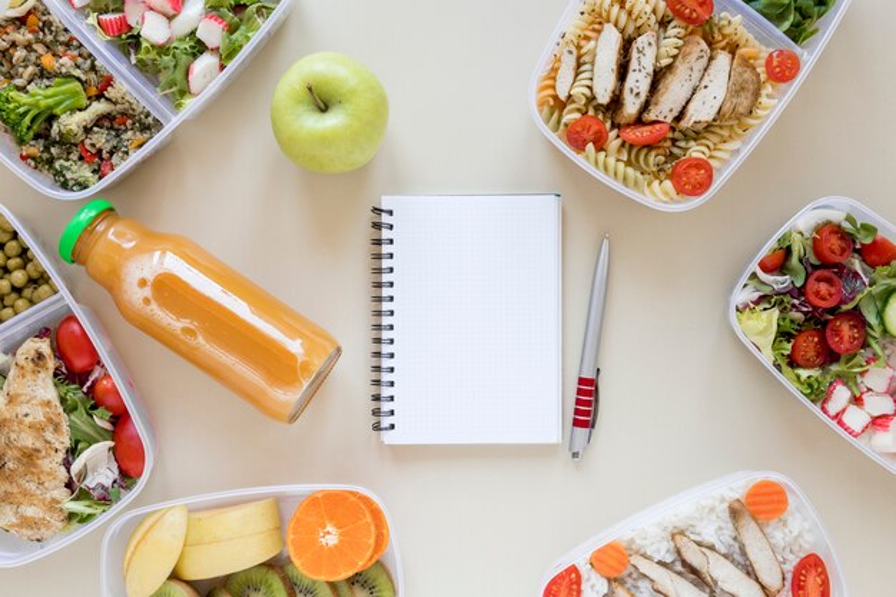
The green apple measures 0.071 m across.
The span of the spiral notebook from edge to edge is 0.117 m.
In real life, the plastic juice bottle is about 0.176 m long.
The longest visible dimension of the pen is 0.143 m.
